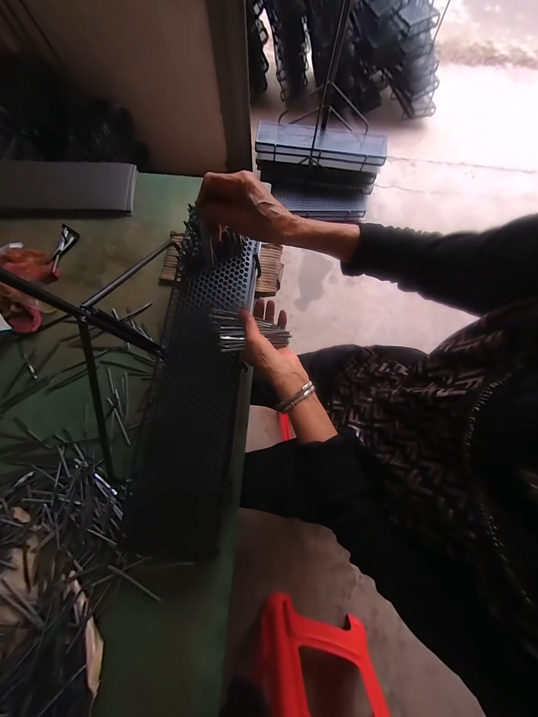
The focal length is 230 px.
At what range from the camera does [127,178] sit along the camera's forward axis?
0.568 m

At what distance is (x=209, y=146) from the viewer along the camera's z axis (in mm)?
1330

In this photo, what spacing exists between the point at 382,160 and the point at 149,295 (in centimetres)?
123.2

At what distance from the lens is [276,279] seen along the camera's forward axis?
52.0 cm

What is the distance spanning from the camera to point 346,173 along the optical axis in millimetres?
1165

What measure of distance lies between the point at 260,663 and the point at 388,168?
233.2cm

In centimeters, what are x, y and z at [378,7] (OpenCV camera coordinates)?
(49.4, -159.0, 105.3)

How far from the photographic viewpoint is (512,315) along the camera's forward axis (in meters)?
0.199

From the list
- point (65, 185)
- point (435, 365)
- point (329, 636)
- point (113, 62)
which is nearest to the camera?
point (435, 365)

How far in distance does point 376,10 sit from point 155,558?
213.1 cm

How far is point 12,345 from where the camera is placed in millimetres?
473

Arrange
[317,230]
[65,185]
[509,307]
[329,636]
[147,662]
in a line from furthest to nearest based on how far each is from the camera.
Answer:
[329,636], [65,185], [147,662], [317,230], [509,307]

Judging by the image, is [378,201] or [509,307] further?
[378,201]

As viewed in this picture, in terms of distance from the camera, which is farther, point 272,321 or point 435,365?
point 272,321

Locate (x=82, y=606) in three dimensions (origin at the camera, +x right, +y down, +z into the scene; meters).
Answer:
(-0.295, 0.392, 0.367)

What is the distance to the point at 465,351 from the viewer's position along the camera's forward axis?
0.760ft

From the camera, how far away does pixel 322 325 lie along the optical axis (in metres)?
1.133

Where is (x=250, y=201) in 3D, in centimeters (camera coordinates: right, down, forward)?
(-2.3, -19.4, 28.8)

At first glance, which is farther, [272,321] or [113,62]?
[113,62]

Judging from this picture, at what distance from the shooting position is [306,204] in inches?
46.62

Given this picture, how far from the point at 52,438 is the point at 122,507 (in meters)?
0.191

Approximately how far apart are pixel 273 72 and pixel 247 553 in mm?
2770

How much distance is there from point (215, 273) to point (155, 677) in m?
0.668
